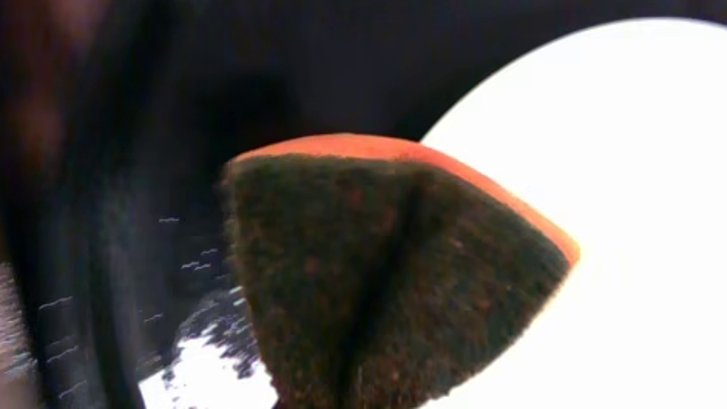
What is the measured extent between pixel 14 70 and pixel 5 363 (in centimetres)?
8.4

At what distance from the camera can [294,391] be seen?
73 mm

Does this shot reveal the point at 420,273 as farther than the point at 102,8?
No

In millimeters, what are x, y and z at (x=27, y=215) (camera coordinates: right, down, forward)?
(-94, 3, 134)

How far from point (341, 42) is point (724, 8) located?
0.131 m

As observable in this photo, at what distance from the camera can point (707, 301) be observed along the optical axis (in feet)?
0.622

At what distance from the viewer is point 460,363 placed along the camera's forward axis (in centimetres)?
7.3

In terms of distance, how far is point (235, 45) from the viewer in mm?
140

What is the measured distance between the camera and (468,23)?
15.5 cm

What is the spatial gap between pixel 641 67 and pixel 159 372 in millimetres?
182

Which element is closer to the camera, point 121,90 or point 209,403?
point 121,90

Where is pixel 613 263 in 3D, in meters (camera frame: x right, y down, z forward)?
(0.087, 0.021, 0.179)

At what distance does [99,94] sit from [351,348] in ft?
0.345

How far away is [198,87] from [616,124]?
0.133 metres

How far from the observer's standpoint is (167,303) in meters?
0.146

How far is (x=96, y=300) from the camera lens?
13.8cm

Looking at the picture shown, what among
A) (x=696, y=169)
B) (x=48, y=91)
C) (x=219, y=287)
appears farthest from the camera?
(x=696, y=169)

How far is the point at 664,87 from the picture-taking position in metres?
0.171

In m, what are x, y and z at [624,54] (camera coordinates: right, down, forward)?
(0.084, -0.048, 0.167)

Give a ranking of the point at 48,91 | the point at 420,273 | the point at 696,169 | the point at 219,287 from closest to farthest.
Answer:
the point at 420,273
the point at 48,91
the point at 219,287
the point at 696,169

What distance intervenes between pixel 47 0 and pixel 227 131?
0.056m

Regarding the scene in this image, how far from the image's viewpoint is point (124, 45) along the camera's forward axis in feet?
0.434
